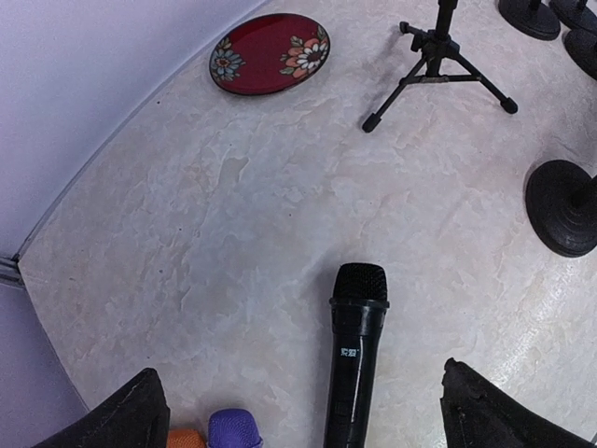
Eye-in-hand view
I want to know how far the spot at (x=45, y=184) is from the camera. Answer in a sentence.
The z-distance from the camera to the spot at (x=45, y=184) is 0.387 meters.
What's the z-distance of the spot at (x=562, y=278) from the camera? Answer in a sentence.
The estimated depth of the spot at (x=562, y=278) from the camera is 0.260 meters.
Find the depth of the spot at (x=152, y=18). Answer in a sentence.
The spot at (x=152, y=18) has a depth from the camera of 0.357 meters.
Is it the spot at (x=69, y=191) or the spot at (x=268, y=401) that's farther from the camera? Answer in a sentence.
Ranking the spot at (x=69, y=191) and the spot at (x=268, y=401) by depth, the farther comes out as the spot at (x=69, y=191).
Less than 0.2 meters from the camera: is that where the spot at (x=521, y=179) is? Answer yes or no.
no
For this image, determine the depth of the spot at (x=361, y=158). Answer in a sentence.
From where the picture was taken, the spot at (x=361, y=158) is about 0.335 meters away.
